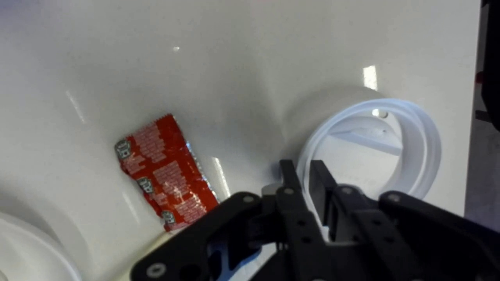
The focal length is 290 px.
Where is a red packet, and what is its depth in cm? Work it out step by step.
Location: (168, 172)
Opposite edges: (141, 189), (195, 159)
Size in pixels = √((195 − 141)² + (189 − 159)²) = 62 px
Actual size ≈ 3.2 cm
Depth = focal length × actual size / size in pixels = 290 × 3.2 / 62 = 15.0 cm
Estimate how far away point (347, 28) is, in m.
0.15
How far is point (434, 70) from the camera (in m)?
0.17
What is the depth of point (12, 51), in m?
0.13
